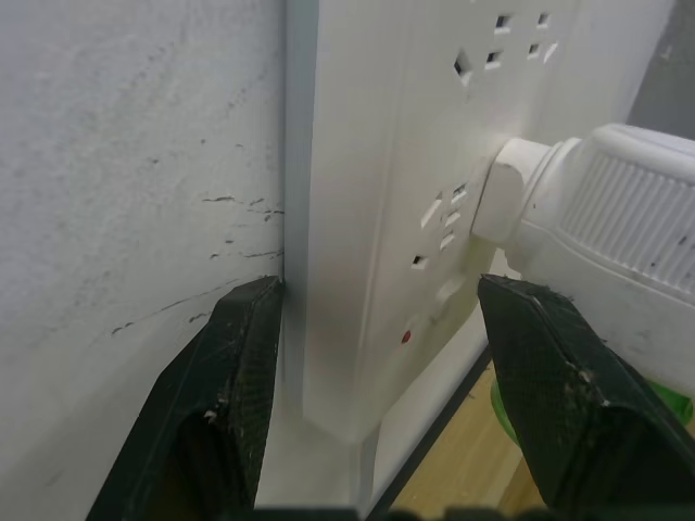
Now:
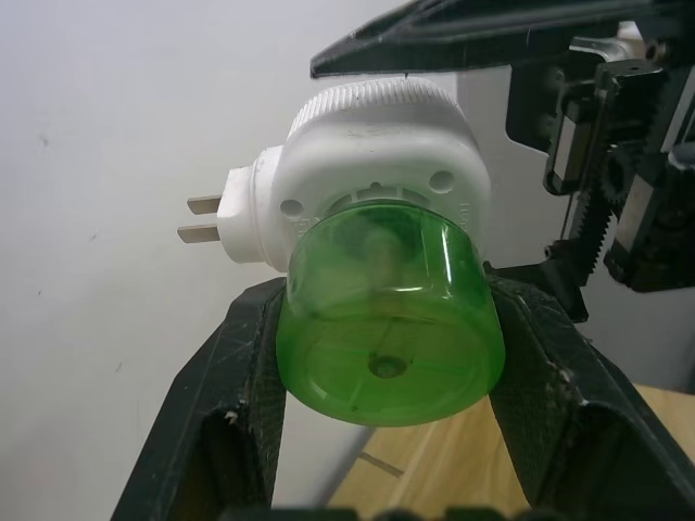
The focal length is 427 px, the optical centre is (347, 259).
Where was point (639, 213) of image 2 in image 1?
out of view
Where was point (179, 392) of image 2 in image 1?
on the gripper
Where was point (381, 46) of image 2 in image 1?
moved
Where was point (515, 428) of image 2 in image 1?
on the gripper
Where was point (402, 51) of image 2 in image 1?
moved
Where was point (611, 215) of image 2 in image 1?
out of view
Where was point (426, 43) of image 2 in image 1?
out of view
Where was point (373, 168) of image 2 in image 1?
out of view
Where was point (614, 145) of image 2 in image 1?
out of view
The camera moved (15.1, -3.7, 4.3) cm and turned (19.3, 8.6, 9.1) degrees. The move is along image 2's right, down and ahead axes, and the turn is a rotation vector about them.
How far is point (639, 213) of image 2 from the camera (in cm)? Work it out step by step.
Same point in image 1: out of view, so can't triangulate
Depth by eye ≈ 10.1 cm
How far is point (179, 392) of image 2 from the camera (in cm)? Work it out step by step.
Same point in image 1: it moves with the camera, so can't triangulate
Depth by eye ≈ 6.3 cm
